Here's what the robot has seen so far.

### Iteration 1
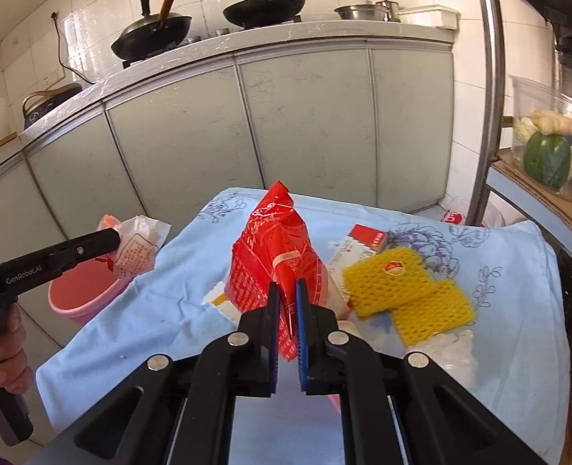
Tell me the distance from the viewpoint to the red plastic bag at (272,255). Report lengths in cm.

12.9 centimetres


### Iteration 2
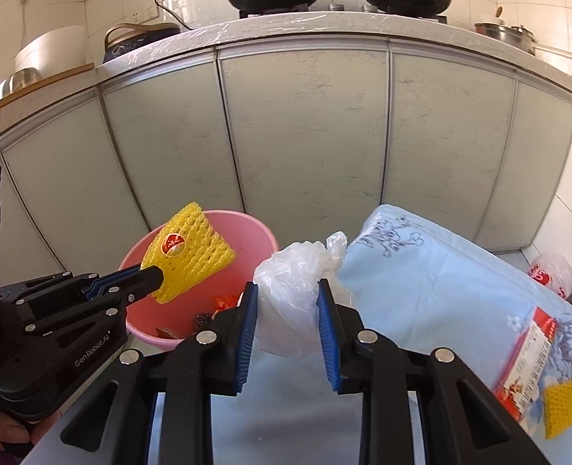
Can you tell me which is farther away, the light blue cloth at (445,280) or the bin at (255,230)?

the bin

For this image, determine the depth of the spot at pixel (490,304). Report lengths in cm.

21.6 centimetres

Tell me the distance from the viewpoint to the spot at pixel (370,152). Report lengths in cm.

60.8 centimetres

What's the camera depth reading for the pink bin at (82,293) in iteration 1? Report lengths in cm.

38.6 centimetres

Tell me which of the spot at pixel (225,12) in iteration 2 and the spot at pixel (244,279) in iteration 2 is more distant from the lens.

the spot at pixel (225,12) in iteration 2

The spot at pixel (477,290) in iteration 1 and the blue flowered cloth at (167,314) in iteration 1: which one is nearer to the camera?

the spot at pixel (477,290) in iteration 1

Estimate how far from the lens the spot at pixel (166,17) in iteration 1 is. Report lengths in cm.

52.2 centimetres

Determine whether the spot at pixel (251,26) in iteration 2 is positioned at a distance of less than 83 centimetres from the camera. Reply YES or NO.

YES

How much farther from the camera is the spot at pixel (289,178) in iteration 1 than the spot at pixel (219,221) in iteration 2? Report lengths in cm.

41.6 centimetres

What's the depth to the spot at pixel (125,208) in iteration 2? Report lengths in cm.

71.3 centimetres

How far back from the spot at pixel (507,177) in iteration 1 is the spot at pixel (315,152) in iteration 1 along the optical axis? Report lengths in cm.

46.1 centimetres

